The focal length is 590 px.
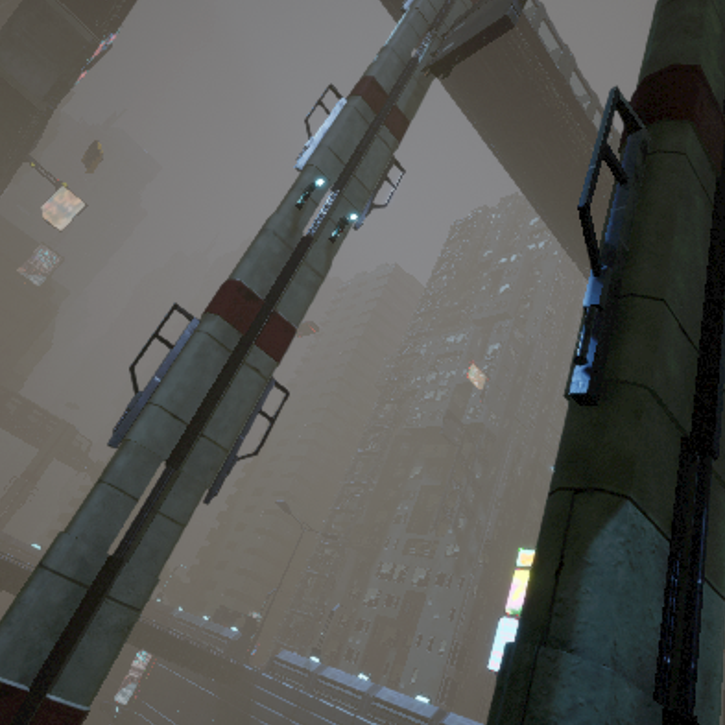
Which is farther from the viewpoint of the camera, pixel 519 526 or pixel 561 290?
pixel 561 290

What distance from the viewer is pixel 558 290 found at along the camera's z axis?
251 feet

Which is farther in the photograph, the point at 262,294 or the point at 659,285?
the point at 262,294

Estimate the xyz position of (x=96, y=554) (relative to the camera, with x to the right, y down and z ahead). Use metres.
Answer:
(-5.06, 3.64, 11.59)

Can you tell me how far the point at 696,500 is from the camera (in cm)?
469

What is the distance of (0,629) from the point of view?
10624mm

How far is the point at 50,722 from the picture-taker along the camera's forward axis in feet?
35.2

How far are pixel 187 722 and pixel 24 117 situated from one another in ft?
164

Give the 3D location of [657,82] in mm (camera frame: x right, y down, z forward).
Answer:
(3465, -3294, 6704)

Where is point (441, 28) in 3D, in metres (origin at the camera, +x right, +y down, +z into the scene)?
(3.00, -12.54, 21.61)

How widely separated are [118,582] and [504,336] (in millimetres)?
63028

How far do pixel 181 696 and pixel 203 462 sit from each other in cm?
5036

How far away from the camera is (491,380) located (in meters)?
67.7

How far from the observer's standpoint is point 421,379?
254ft

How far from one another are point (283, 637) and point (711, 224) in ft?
231

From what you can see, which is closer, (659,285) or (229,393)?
(659,285)

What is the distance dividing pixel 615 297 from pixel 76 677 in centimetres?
1144

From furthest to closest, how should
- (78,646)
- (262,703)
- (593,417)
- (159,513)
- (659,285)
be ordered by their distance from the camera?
1. (262,703)
2. (159,513)
3. (78,646)
4. (659,285)
5. (593,417)

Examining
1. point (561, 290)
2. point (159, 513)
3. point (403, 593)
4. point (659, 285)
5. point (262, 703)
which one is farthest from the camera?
point (561, 290)

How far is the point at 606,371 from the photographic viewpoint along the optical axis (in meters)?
4.72

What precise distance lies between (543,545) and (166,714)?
198 feet

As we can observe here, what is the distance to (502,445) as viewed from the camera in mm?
64752

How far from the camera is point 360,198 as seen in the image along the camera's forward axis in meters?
17.6
